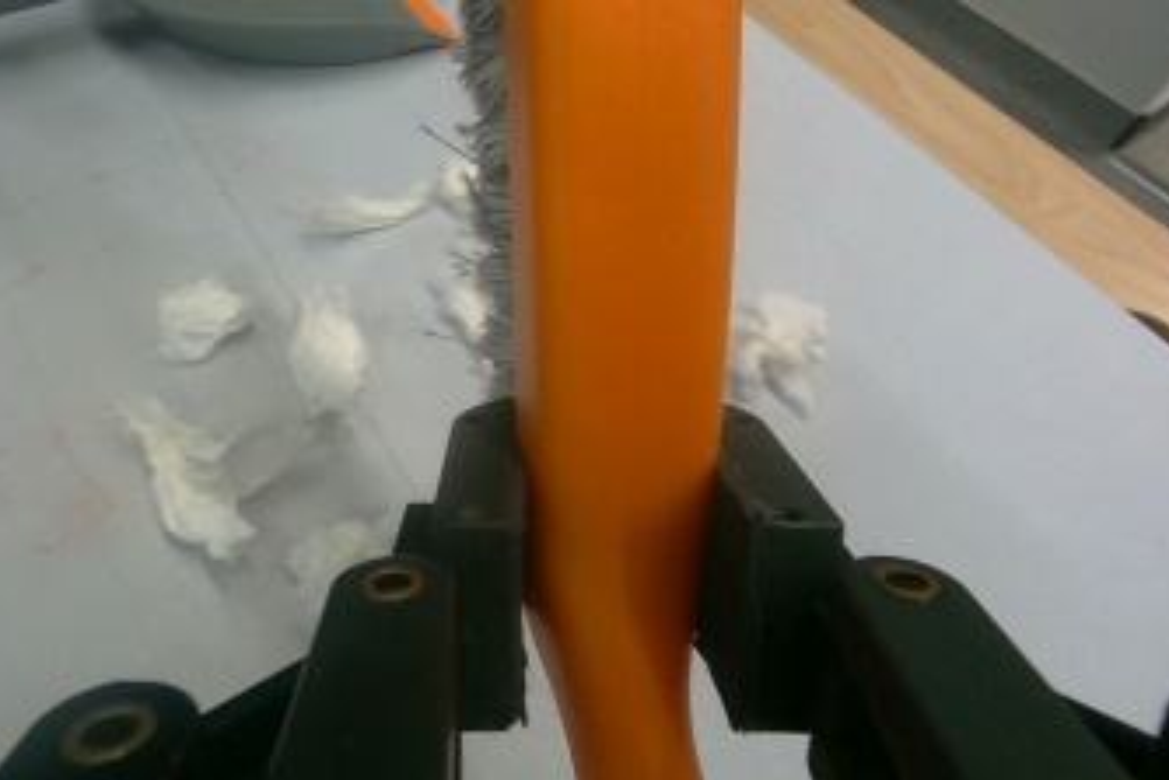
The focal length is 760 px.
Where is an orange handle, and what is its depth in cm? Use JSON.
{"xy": [624, 64], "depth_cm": 7.3}
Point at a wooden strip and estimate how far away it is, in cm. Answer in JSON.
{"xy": [1139, 264], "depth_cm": 37.3}
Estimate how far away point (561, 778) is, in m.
0.214
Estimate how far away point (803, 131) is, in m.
0.372
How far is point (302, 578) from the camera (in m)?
0.236
